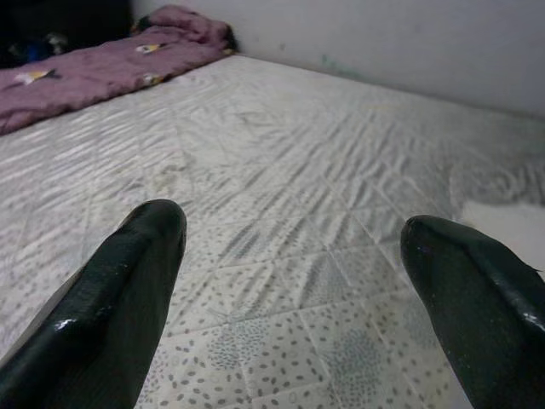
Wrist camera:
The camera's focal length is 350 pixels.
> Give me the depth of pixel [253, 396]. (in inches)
15.7in.
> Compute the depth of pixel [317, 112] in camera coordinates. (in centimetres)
107.0cm.
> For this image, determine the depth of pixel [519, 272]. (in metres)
0.065m.
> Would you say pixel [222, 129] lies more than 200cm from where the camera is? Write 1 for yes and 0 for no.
0
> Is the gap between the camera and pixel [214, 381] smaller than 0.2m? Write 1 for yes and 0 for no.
0
